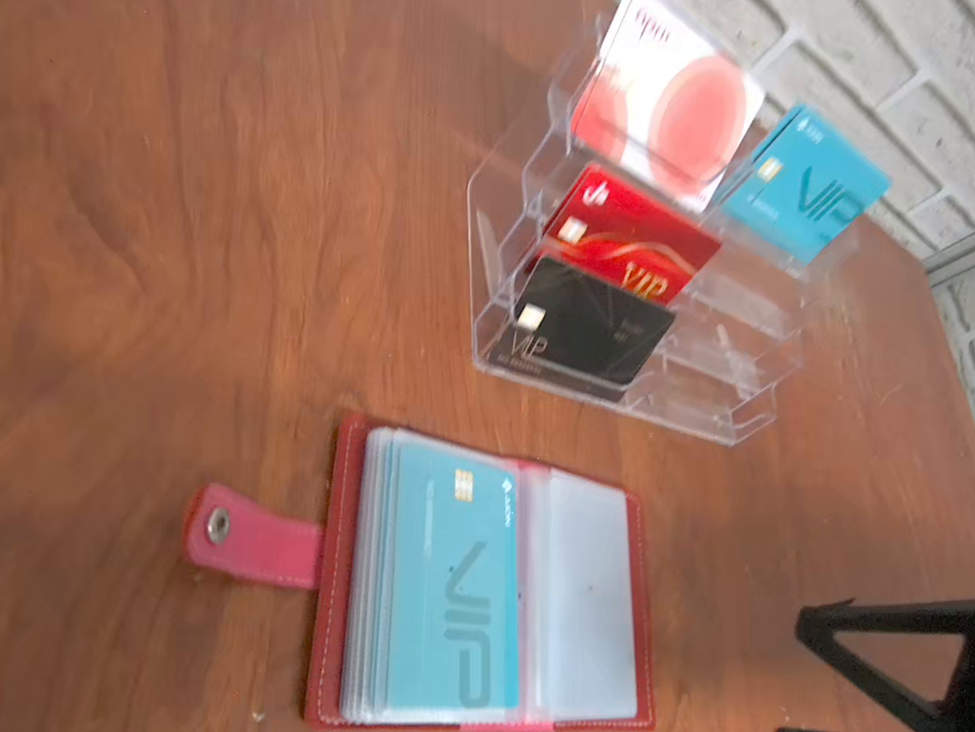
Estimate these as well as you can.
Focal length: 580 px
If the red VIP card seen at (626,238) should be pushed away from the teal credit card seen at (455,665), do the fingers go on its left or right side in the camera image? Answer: left
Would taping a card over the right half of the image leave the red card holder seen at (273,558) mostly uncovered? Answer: yes
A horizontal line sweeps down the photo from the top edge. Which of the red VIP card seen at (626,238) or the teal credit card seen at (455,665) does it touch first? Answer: the red VIP card
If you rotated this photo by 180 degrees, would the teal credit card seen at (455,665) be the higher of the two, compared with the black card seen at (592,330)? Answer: yes
